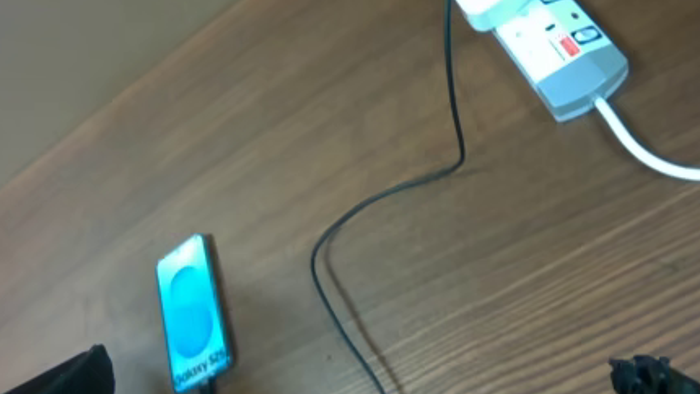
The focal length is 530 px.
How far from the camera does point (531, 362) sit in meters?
0.358

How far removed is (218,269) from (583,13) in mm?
405

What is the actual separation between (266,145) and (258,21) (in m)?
0.192

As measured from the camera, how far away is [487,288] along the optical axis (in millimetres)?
392

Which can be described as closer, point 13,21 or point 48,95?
point 13,21

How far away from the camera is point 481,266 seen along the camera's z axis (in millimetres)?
401

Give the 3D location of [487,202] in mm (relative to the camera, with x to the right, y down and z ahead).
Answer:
(110, 4, 418)

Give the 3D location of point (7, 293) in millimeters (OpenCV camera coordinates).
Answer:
(-443, 125, 696)

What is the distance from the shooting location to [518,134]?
0.428 metres

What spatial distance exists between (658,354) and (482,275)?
12.5 cm

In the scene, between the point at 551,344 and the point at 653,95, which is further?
the point at 653,95

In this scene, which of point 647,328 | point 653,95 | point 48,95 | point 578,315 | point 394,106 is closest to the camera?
point 647,328

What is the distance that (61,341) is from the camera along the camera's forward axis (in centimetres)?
60.5

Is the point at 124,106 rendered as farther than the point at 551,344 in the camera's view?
Yes

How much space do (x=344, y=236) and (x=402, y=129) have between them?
11.3 centimetres

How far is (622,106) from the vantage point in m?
0.393

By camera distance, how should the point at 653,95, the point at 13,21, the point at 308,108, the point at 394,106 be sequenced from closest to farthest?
the point at 653,95 < the point at 394,106 < the point at 308,108 < the point at 13,21

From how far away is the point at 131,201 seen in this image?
2.110 ft

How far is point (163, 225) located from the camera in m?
0.597

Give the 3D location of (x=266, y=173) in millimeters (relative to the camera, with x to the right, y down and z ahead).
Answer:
(-86, -25, 551)

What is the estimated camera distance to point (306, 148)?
53.7cm

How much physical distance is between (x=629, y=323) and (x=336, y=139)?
30.2 centimetres

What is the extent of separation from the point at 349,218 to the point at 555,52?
222 mm
